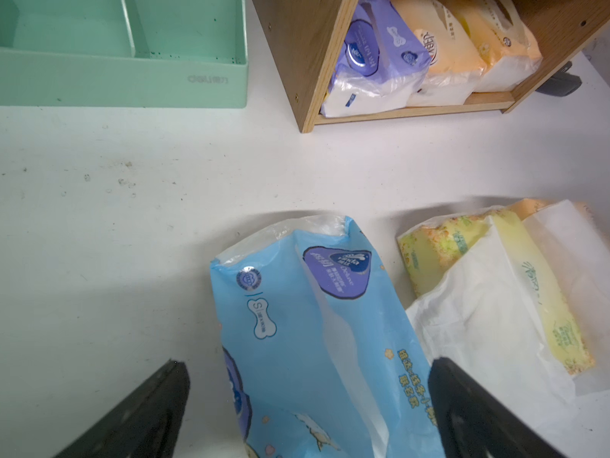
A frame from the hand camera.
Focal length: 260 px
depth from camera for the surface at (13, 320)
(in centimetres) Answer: It's roughly 15.3cm from the lens.
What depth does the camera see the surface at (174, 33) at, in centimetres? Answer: About 23.5cm from the camera.
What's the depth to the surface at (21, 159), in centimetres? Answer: About 18.6cm from the camera.
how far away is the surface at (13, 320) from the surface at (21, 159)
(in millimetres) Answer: About 107mm, straight-line.
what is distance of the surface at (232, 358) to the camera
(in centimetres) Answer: 13.1cm.
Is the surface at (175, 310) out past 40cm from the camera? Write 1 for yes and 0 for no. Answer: 0
